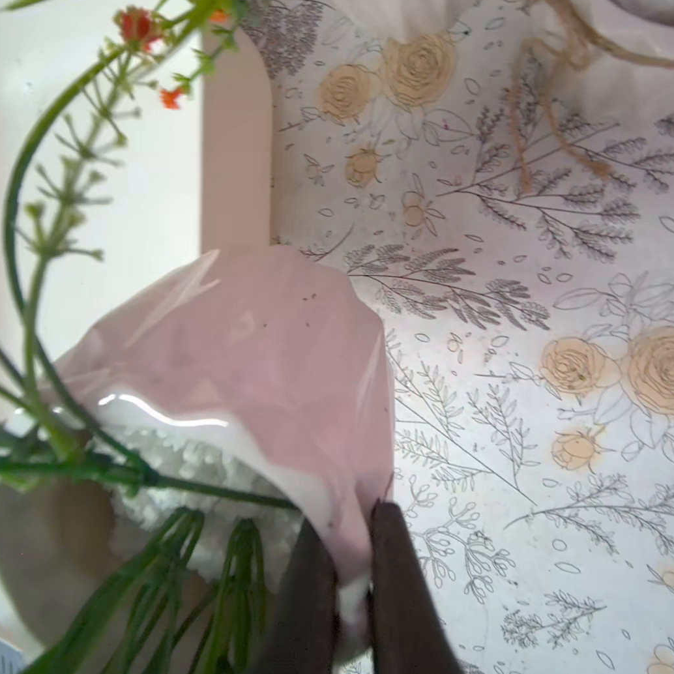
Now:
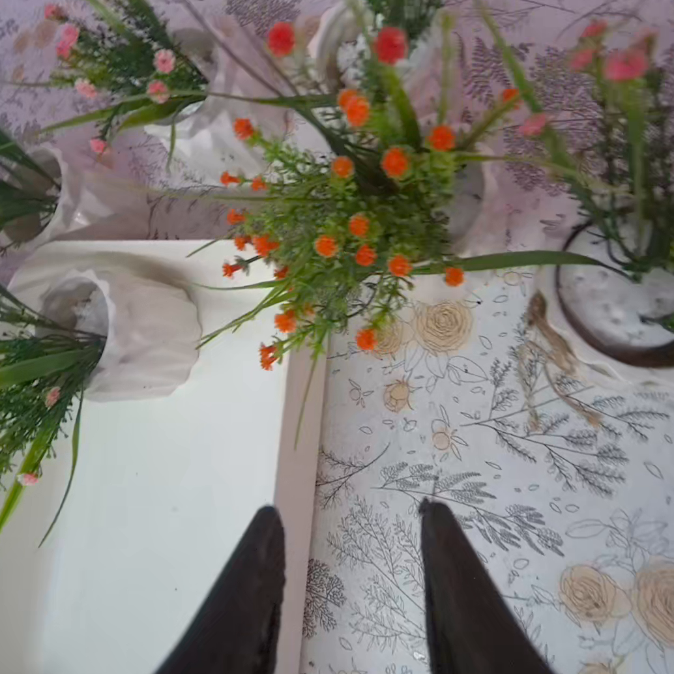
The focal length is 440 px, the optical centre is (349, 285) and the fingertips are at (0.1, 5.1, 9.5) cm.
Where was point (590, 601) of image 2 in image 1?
[575, 374]
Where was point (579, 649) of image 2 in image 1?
[557, 421]
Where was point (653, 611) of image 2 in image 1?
[645, 379]
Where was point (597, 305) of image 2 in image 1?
out of view
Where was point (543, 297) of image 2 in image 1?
out of view
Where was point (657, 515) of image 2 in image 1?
[666, 277]
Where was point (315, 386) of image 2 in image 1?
[260, 158]
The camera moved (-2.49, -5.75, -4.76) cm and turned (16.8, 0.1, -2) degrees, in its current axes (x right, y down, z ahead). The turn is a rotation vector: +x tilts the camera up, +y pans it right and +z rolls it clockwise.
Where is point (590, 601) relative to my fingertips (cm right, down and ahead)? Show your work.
Same point in image 1: (575, 374)
Lens distortion: small, but non-square pixels can throw off triangulation
Estimated depth ≈ 24.0 cm
Right of the camera ≈ 13.2 cm
Down from the camera ≈ 16.2 cm
From the fingertips = (right, down, depth) - fingertips = (13.2, 16.2, 24.0) - (0.1, 5.1, 9.5) = (13.1, 11.1, 14.5) cm
Between the fingers? no
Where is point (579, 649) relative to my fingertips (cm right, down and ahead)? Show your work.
Same point in image 1: (557, 421)
Lens distortion: small, but non-square pixels can throw off triangulation
Estimated depth ≈ 23.9 cm
Right of the camera ≈ 12.6 cm
Down from the camera ≈ 18.5 cm
From the fingertips = (right, down, depth) - fingertips = (12.6, 18.5, 23.9) - (0.1, 5.1, 9.5) = (12.5, 13.4, 14.4) cm
Between the fingers? no
